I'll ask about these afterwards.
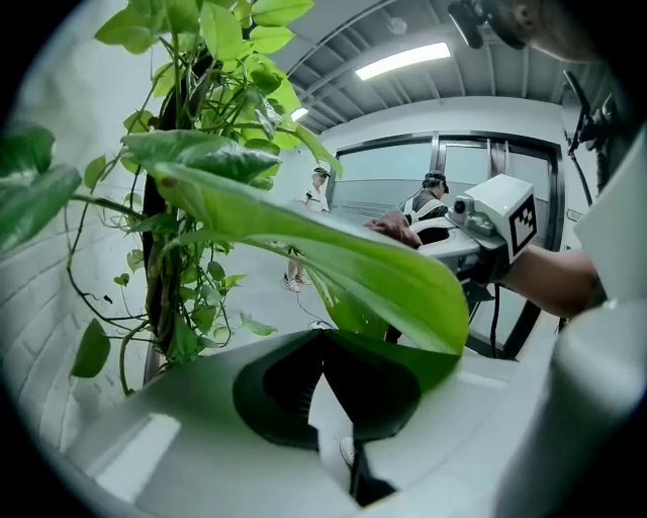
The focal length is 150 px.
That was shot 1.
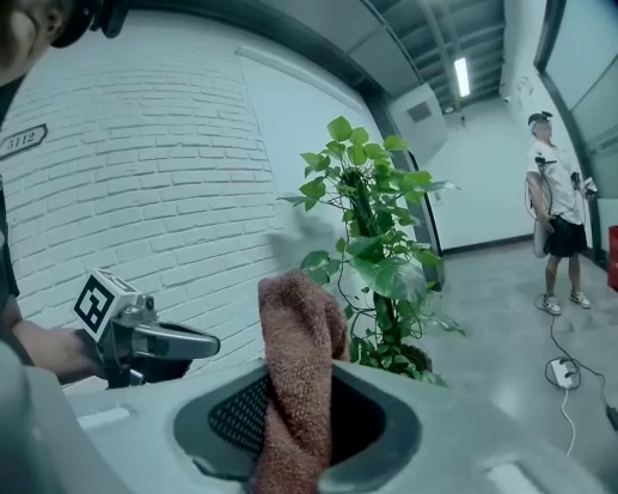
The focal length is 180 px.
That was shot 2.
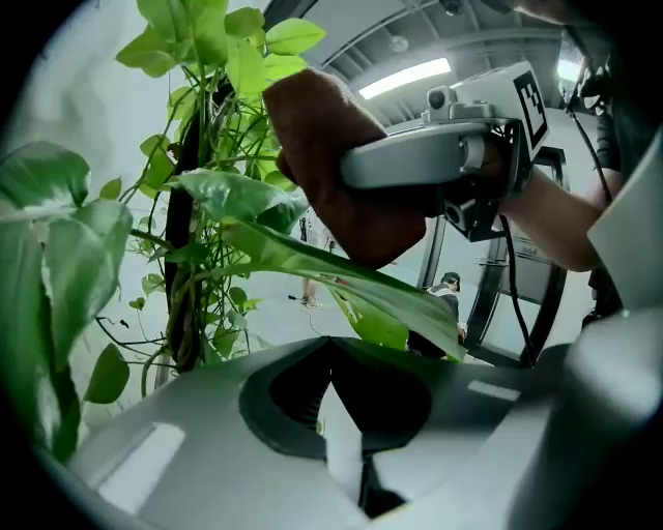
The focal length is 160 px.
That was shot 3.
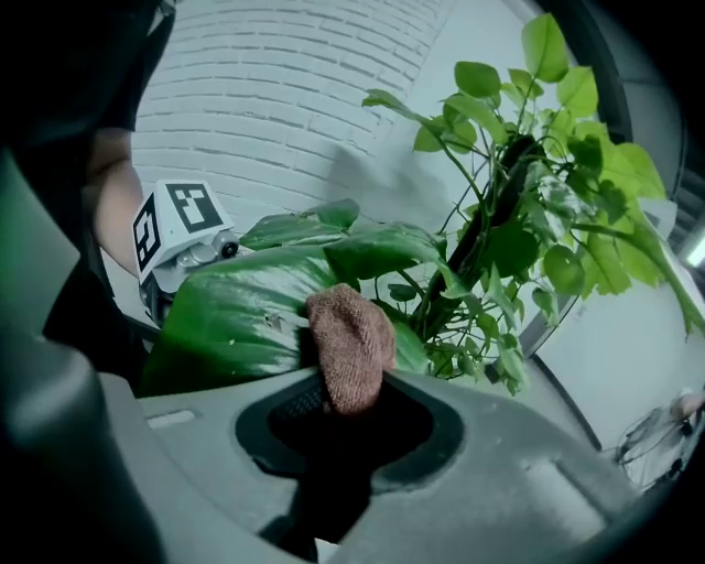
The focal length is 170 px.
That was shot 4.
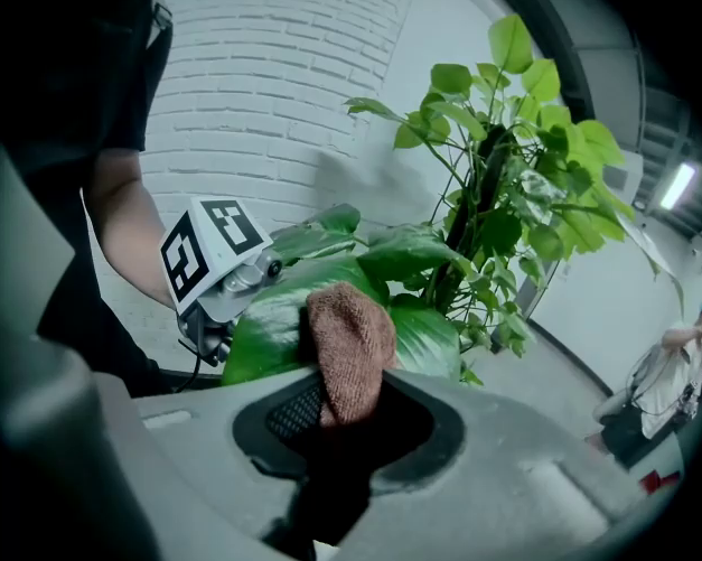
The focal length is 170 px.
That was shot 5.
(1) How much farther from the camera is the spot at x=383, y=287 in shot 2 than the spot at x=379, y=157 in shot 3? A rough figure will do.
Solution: 31 cm.
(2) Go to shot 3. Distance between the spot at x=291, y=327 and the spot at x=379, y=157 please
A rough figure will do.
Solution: 181 cm.
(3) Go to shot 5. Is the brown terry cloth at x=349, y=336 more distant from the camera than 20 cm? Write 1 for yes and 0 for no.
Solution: 0
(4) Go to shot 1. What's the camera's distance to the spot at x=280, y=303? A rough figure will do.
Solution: 172 cm.
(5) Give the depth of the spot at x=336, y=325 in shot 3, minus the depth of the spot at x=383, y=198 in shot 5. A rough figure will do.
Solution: 128 cm.
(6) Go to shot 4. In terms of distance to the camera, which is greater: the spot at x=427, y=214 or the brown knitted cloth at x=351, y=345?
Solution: The spot at x=427, y=214.
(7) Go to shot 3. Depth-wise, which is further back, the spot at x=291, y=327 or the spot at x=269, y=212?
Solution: The spot at x=291, y=327.
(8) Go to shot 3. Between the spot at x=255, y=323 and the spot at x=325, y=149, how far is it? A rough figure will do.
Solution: 184 cm.
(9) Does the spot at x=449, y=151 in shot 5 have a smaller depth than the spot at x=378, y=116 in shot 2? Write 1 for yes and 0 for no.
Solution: 1
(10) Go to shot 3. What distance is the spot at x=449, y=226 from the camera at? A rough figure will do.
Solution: 178 cm.
